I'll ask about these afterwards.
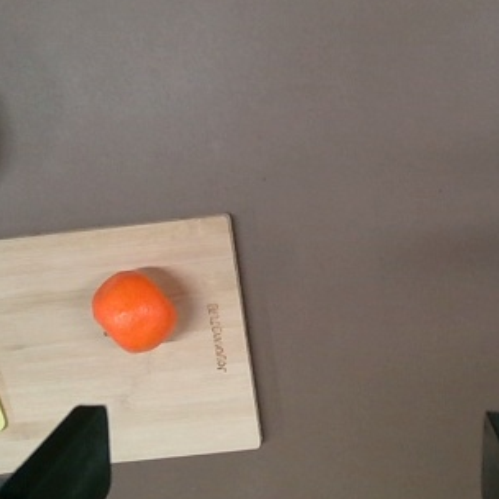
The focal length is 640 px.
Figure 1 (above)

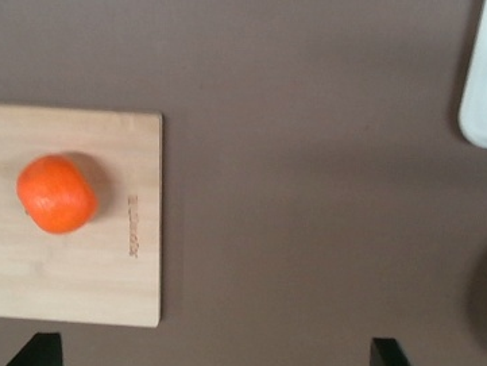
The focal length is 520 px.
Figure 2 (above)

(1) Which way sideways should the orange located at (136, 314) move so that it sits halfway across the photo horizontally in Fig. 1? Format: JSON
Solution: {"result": "right"}
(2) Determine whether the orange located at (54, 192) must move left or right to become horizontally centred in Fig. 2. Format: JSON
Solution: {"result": "right"}
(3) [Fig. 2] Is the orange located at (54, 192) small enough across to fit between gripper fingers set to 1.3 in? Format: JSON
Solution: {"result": false}
